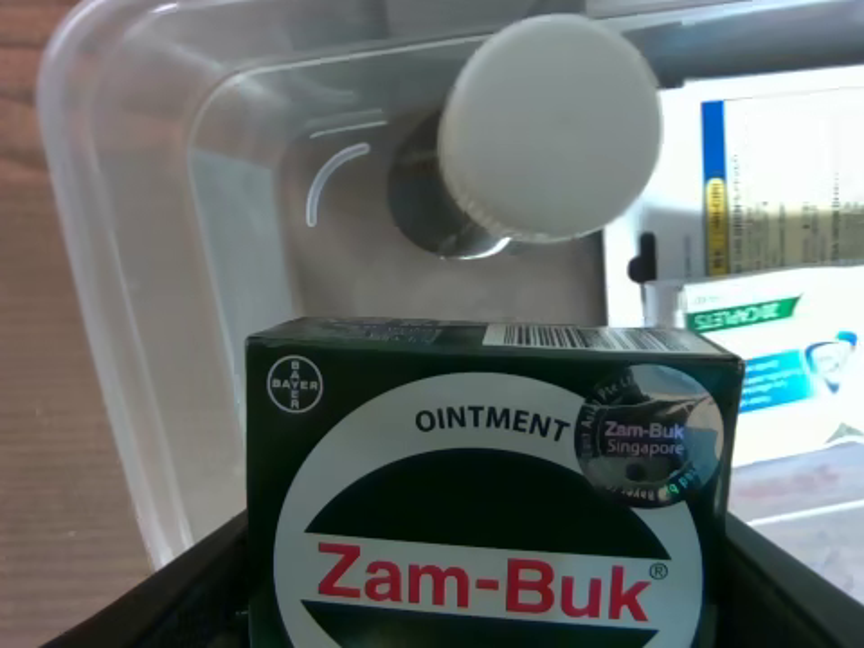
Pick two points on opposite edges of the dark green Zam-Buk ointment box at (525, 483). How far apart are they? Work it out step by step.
Physical span: about 6.0 cm
Endpoints: (249, 483), (726, 483)
Apparent span = 726 - 249 = 477 px
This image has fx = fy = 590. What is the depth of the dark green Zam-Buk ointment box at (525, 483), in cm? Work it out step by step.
Distance from the camera = focal length * physical span / apparent span = 590 * 6.0 / 477 = 7.4 cm
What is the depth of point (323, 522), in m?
0.075
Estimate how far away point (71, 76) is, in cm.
17.5
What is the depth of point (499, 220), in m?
0.080
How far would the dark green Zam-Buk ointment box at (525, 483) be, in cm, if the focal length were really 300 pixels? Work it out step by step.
Distance from the camera = focal length * physical span / apparent span = 300 * 6.0 / 477 = 3.8 cm
